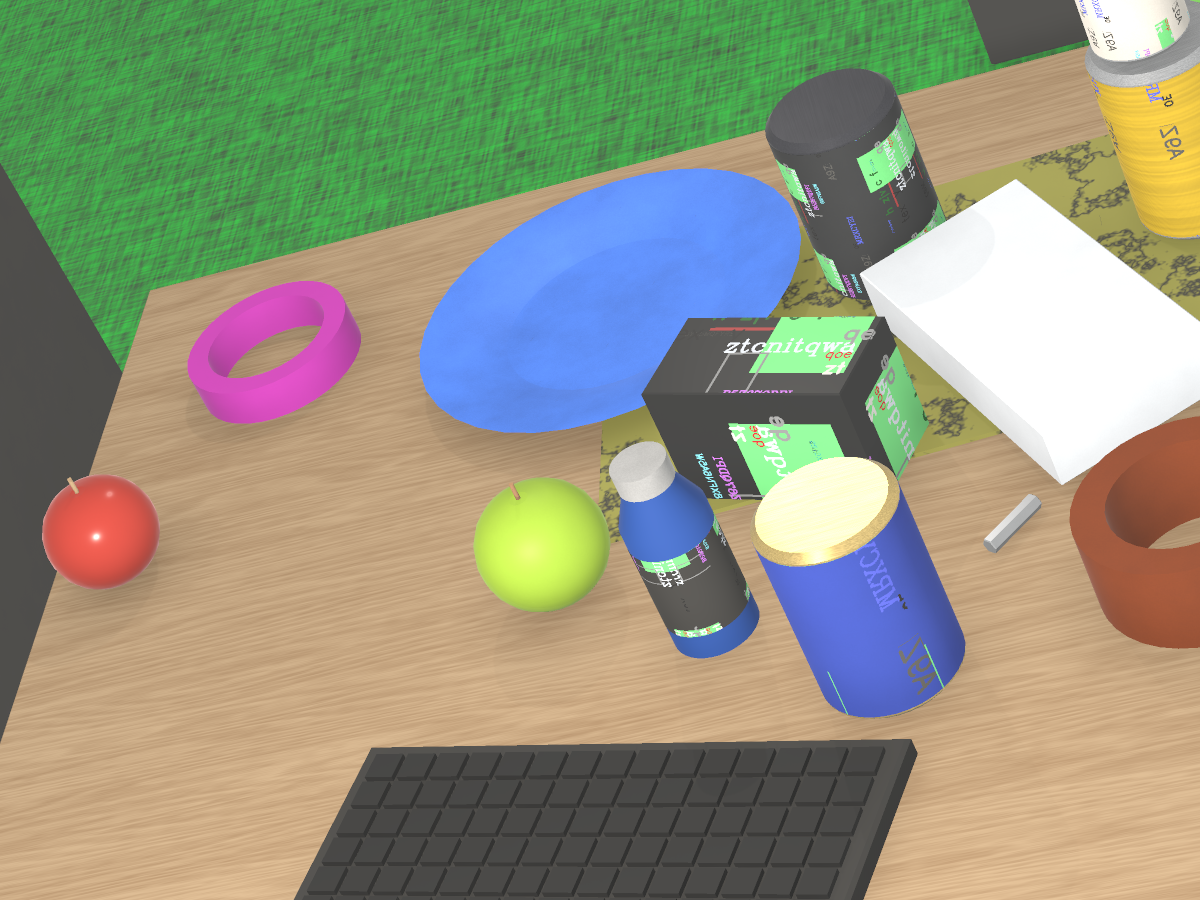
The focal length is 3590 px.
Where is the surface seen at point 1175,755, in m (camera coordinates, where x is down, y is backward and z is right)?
(0.139, -1.629, 0.261)

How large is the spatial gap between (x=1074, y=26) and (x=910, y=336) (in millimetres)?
1570

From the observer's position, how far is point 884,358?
1.84m

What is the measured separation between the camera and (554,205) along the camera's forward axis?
7.181 ft

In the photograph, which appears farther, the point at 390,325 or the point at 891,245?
the point at 390,325

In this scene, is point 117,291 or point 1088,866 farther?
point 117,291

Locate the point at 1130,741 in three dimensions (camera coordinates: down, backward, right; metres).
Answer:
(0.134, -1.647, 0.243)

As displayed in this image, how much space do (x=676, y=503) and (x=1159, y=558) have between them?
0.24 meters

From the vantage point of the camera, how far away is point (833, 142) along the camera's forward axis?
1.92 meters

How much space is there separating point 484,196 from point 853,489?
198.3 cm

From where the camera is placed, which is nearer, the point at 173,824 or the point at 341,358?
the point at 173,824

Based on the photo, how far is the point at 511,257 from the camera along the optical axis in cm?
213.2

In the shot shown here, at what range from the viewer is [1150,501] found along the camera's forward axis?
1.74 metres

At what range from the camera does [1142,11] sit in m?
1.84

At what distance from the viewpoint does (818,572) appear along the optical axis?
1661 mm

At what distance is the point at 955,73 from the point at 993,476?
169.7cm

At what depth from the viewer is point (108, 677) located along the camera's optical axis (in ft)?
6.52
